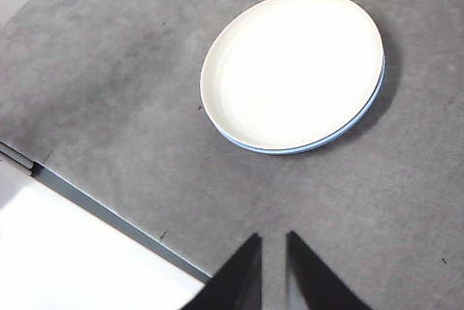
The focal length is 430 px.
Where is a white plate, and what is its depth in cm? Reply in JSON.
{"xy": [291, 70], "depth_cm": 48.9}
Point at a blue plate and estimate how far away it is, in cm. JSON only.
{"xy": [377, 86], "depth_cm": 42.0}
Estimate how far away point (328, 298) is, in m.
0.085
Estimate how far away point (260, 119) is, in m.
0.465
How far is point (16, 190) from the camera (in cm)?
53.3
